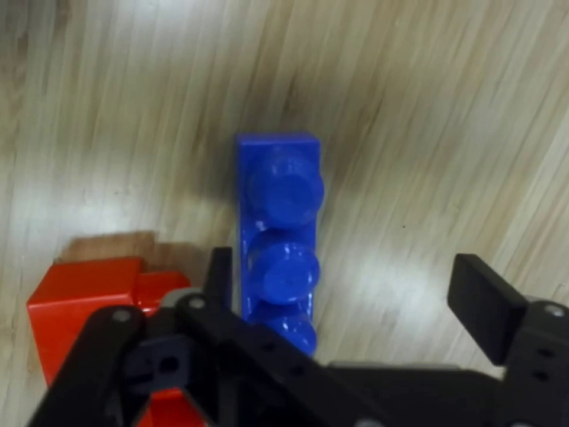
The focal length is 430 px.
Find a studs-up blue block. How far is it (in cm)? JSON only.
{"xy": [279, 156], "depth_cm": 14.5}
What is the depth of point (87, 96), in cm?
16.5
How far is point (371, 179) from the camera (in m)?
0.191
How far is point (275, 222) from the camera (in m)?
0.151
